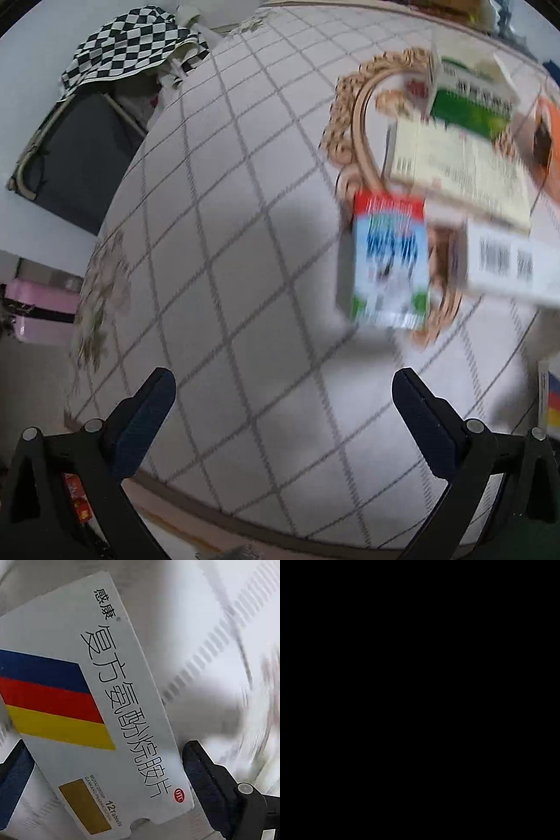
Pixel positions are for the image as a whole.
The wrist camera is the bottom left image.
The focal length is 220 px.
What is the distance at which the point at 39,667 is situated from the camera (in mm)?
84

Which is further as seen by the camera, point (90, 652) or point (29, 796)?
point (29, 796)

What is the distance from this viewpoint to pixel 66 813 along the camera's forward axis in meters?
0.132

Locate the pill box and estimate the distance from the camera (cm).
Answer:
(81, 705), 9.1 cm

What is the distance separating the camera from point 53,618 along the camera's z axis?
0.081 metres

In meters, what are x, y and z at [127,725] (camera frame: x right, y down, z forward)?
(-0.006, 0.011, 0.098)

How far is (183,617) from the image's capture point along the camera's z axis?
0.319 ft

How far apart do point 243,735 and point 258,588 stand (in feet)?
0.259

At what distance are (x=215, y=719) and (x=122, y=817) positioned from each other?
7.4 centimetres

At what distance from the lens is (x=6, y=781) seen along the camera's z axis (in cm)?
7.4

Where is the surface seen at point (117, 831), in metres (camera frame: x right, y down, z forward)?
(-0.011, 0.080, 0.118)

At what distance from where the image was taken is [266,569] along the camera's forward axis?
9.0 cm

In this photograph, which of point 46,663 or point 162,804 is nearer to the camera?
point 46,663

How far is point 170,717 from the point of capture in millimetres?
111

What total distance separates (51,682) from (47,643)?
0.016 metres

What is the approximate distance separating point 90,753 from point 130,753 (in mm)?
18

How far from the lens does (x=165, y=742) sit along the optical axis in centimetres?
10.5
